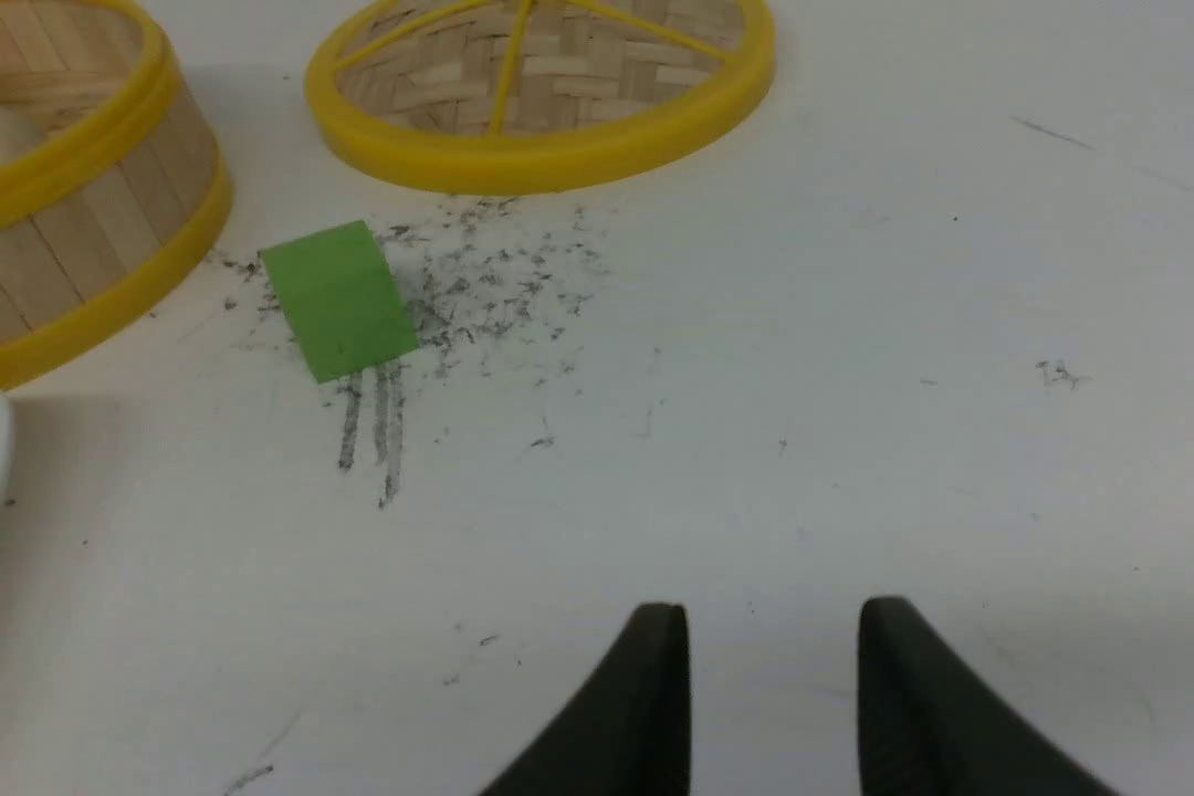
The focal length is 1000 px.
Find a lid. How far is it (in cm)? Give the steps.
Position in the image: (543, 88)
Edges: (306, 97), (763, 97)
Span in pixels = 763 - 306 = 457 px
Actual span ≈ 20.5 cm
Distance = focal length * actual span / span in pixels = 1000 * 20.5 / 457 = 44.9 cm
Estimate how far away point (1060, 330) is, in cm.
32.9
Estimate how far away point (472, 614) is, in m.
0.261
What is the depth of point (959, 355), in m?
0.323
